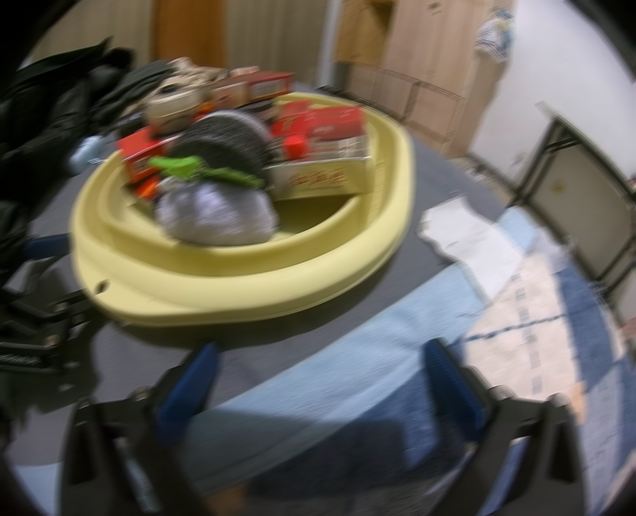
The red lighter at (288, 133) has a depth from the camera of 5.7 inches.
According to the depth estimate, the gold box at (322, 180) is 5.6 inches from the camera.
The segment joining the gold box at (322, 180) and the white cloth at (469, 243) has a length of 4.6 inches.
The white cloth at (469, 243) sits 6.3 inches from the camera.
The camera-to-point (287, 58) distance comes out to 53.9 inches.
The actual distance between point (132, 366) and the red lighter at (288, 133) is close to 6.7 inches.
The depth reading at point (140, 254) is 4.6 inches.
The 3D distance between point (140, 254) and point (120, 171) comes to 4.8 inches.
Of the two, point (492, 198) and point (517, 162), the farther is point (517, 162).
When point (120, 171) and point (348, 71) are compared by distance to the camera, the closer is point (120, 171).
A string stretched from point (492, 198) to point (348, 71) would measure 84.7 inches.
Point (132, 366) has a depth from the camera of 3.9 inches.
